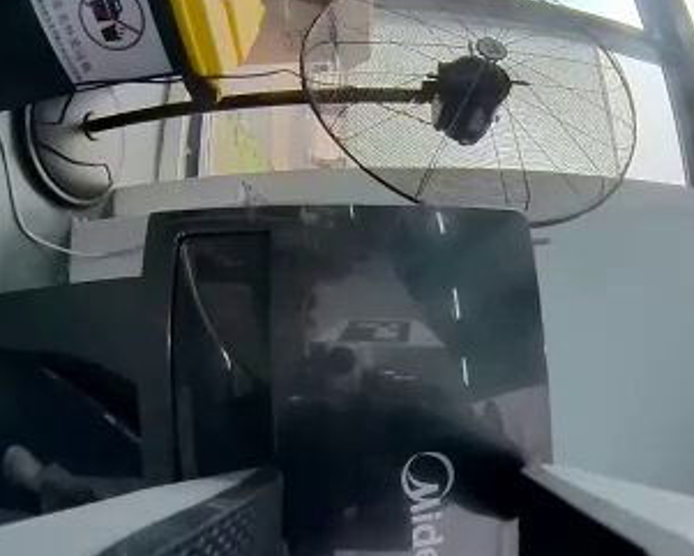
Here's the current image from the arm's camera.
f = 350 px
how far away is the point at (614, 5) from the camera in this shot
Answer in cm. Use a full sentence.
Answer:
Along the camera's viewing axis, the point at (614, 5) is 147.8 centimeters out.
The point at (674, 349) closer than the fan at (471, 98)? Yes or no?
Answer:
no
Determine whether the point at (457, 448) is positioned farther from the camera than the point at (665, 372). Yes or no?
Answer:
no
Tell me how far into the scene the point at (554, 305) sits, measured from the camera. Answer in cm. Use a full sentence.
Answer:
The point at (554, 305) appears at a camera distance of 97.2 centimeters.
